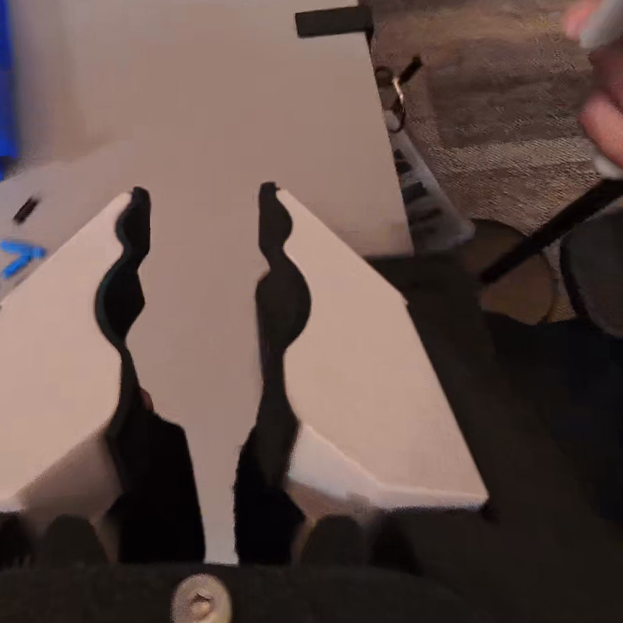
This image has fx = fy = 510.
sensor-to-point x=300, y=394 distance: 0.080 m.
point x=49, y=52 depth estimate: 0.279 m.
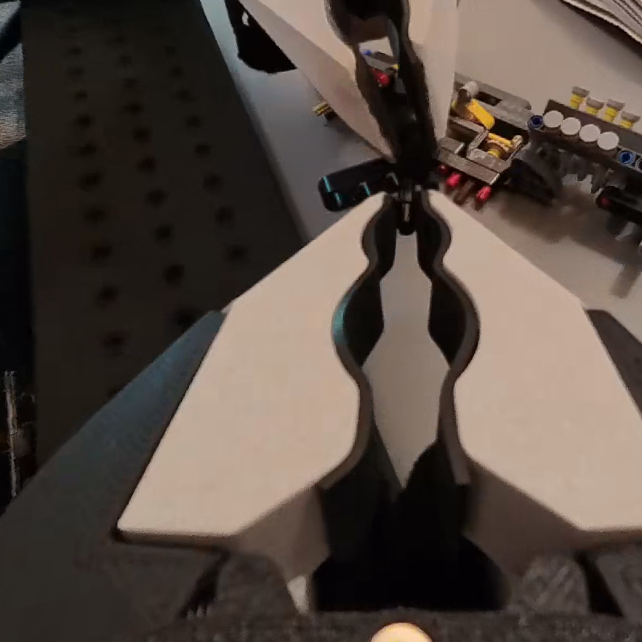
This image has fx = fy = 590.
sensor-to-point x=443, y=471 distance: 0.190 m.
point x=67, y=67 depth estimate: 0.310 m.
